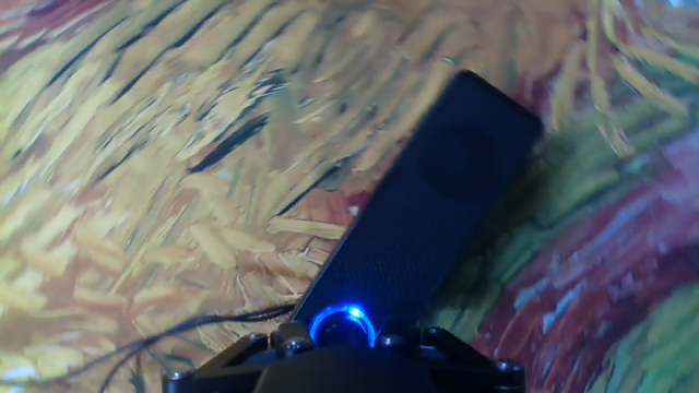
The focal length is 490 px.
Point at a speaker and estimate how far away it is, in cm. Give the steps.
Position in the image: (460, 163)
Opposite edges: (350, 320), (505, 96)
Apparent span = √((505 − 350)² + (320 − 96)²) = 272 px
True span ≈ 14.4 cm
Depth = focal length × true span ÷ apparent span = 490 × 14.4 ÷ 272 = 25.9 cm
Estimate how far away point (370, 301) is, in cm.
26.4
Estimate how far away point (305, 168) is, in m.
0.322
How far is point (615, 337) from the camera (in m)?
0.316
